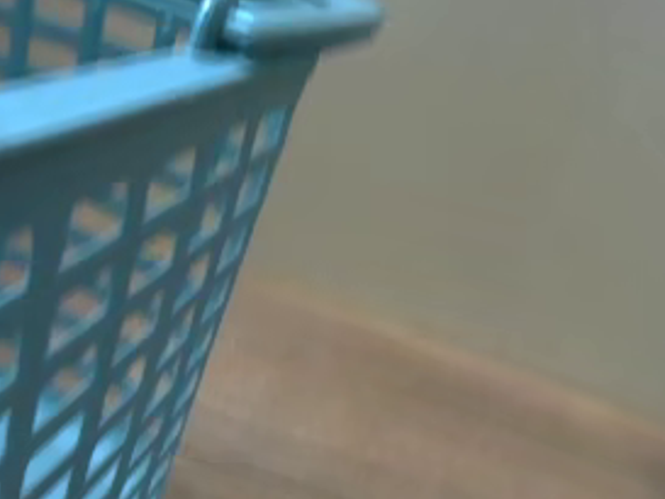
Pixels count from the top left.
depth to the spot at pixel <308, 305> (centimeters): 68.2
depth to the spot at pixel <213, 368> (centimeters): 55.9
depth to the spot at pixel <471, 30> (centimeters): 58.6
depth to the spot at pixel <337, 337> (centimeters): 64.6
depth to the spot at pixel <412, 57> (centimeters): 60.4
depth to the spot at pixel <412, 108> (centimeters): 61.7
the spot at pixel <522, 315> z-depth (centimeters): 64.8
